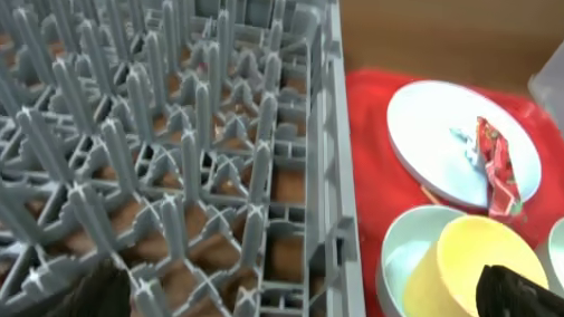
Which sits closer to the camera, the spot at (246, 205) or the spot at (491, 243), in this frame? spot at (491, 243)
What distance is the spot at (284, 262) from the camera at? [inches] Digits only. 11.8
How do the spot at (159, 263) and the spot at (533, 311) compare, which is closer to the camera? spot at (533, 311)
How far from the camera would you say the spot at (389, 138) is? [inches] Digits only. 15.8
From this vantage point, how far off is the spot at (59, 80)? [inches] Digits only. 11.2
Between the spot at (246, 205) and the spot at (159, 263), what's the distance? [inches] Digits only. 3.2
